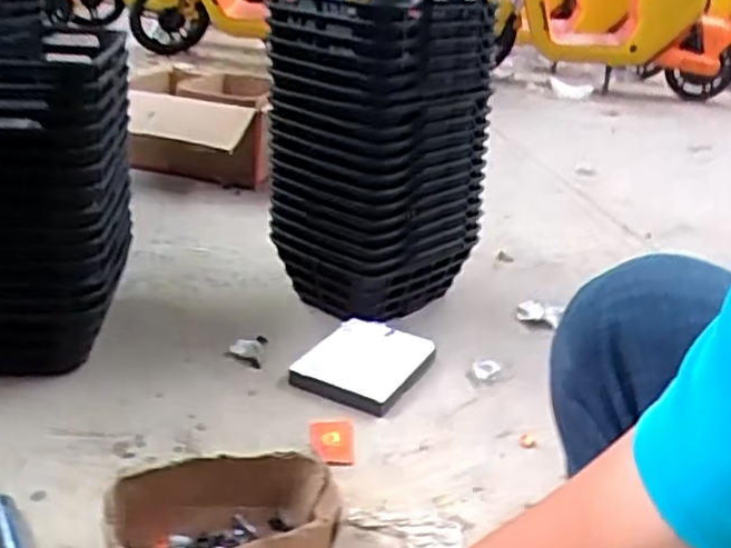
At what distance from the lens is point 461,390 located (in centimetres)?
112.6

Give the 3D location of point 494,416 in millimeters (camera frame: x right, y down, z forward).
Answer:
(185, 204, 1073)

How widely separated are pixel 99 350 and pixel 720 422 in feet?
3.379

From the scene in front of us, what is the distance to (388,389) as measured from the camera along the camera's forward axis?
1.074 m

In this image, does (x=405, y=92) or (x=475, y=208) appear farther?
(x=475, y=208)

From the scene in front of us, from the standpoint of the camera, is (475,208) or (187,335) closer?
(187,335)

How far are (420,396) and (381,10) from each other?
0.545 meters

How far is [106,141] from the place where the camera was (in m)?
0.999

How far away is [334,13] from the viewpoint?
114.9cm

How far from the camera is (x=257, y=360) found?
3.785ft

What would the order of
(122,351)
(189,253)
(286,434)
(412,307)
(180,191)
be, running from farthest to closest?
(180,191) → (189,253) → (412,307) → (122,351) → (286,434)

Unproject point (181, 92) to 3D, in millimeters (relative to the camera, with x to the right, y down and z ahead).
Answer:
(-448, -444, 1900)

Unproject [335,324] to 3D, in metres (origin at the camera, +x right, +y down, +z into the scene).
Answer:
(-0.050, 0.085, 1.285)

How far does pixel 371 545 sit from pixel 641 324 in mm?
534

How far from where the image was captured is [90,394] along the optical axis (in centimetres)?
104.4

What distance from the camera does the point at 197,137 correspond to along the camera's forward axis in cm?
182.1

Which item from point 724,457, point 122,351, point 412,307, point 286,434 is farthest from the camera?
point 412,307

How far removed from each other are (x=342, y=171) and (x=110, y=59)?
0.365 m

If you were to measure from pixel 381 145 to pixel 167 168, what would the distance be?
928 millimetres

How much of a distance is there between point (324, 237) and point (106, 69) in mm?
409

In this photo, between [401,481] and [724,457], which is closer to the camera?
[724,457]

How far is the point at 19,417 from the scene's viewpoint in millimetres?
978

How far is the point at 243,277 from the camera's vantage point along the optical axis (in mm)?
1439
